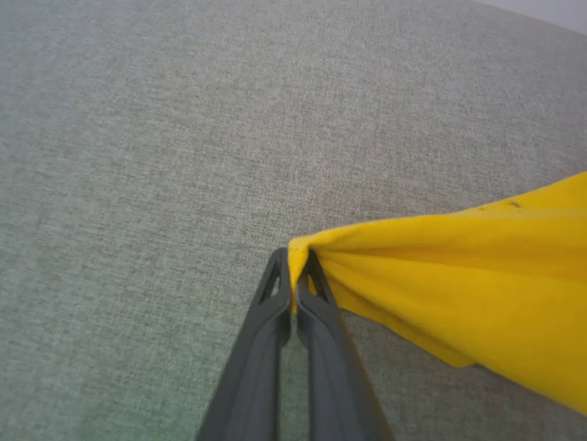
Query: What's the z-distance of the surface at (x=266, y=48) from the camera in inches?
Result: 6.8 inches.
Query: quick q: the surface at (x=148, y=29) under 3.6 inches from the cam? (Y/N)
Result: N.
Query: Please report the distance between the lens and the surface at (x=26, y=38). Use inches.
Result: 6.8 inches.
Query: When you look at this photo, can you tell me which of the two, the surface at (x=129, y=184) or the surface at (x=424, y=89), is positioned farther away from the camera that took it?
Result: The surface at (x=424, y=89).
